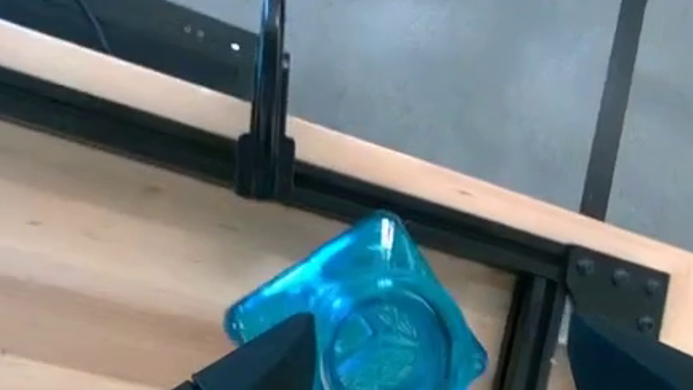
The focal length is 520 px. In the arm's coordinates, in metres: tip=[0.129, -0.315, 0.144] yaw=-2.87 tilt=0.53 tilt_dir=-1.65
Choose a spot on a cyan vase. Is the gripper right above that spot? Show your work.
Cyan vase: at (361, 349)
Spot straight below the gripper: (415, 330)
Gap right in the picture ~ -0.014 m
Gap up in the picture ~ -0.004 m
Picture right, in the arm's axes = (cos(yaw), sin(yaw)) = (cos(-2.87), sin(-2.87)) = (-0.963, -0.268)
Picture up, in the arm's axes = (-sin(yaw), cos(yaw)) = (0.268, -0.963)
Move = gap right * picture right + gap up * picture up = -0.014 * (-0.963, -0.268) + (-0.004) * (0.268, -0.963) = (0.012, 0.008) m
Goal = tip + move = (0.129, -0.315) + (0.012, 0.008) = (0.141, -0.307) m
Distance to move = sqrt(0.012**2 + 0.008**2) = 0.014 m
Lined up (within 0.02 m)? 0.014 < 0.02, so yes
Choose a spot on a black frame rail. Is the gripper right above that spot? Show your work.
Black frame rail: at (514, 244)
Spot straight below the gripper: (415, 330)
Gap right in the picture ~ 0.079 m
Gap up in the picture ~ 0.039 m
Picture right, in the arm's axes = (cos(yaw), sin(yaw)) = (cos(-2.87), sin(-2.87)) = (-0.963, -0.268)
Picture up, in the arm's axes = (-sin(yaw), cos(yaw)) = (0.268, -0.963)
Move = gap right * picture right + gap up * picture up = 0.079 * (-0.963, -0.268) + 0.039 * (0.268, -0.963) = (-0.066, -0.059) m
Goal = tip + move = (0.129, -0.315) + (-0.066, -0.059) = (0.063, -0.374) m
Distance to move = sqrt((-0.066)**2 + (-0.059)**2) = 0.089 m
Lined up (within 0.02 m)? 0.089 >= 0.02, so no
